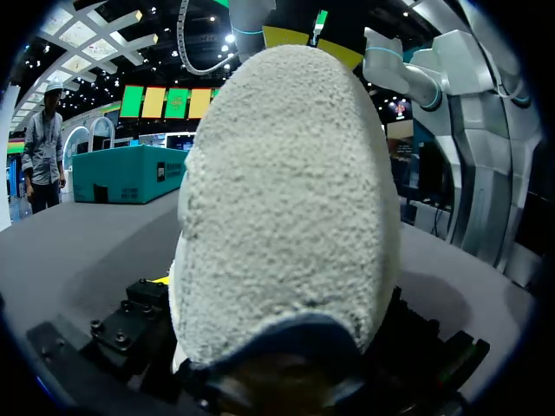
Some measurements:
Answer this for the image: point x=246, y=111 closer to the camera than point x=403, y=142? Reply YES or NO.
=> YES.
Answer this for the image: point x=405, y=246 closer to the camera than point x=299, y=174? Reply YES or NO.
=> NO.
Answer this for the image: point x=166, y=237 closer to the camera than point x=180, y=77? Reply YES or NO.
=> YES.
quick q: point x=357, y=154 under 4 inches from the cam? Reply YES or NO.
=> YES.
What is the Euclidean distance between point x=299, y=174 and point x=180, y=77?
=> Approx. 238.7 inches.
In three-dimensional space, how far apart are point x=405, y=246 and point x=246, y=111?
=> Approx. 11.6 inches.
